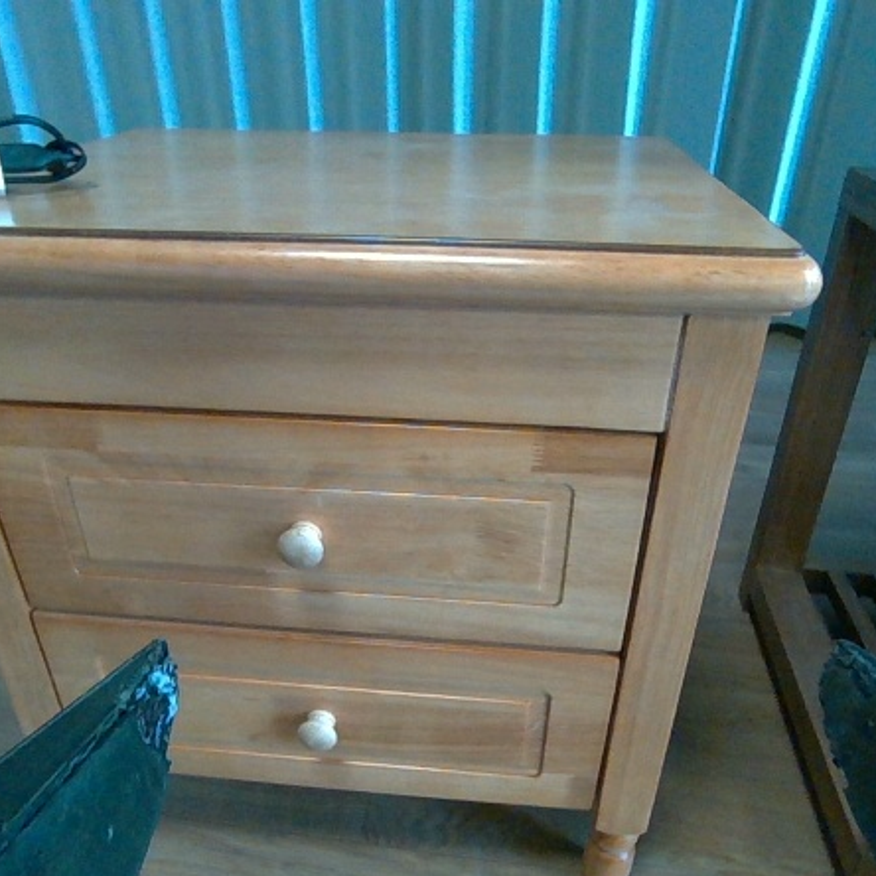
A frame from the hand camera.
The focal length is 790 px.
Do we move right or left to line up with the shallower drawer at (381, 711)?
left
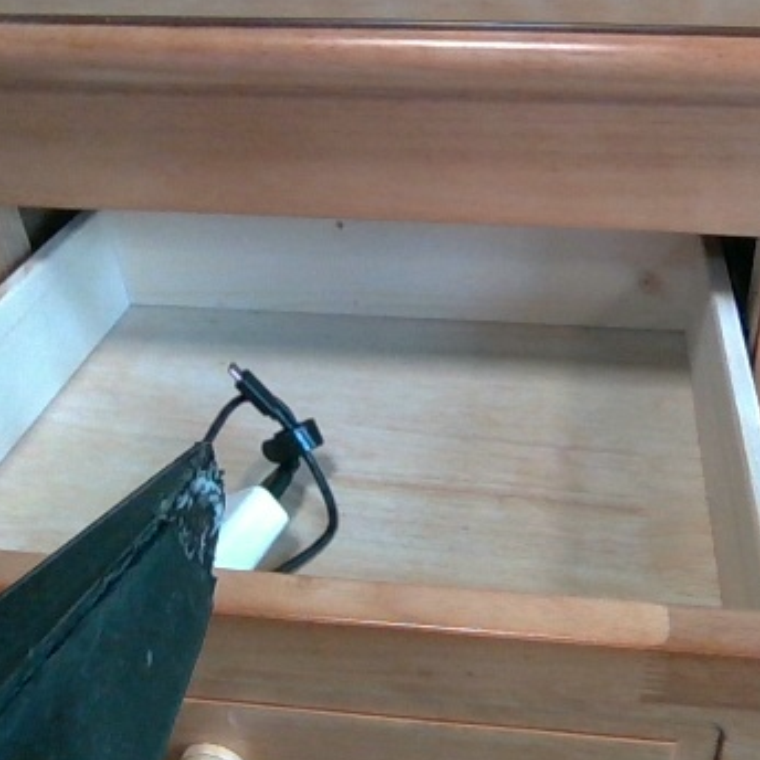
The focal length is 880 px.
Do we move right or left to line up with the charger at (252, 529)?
left
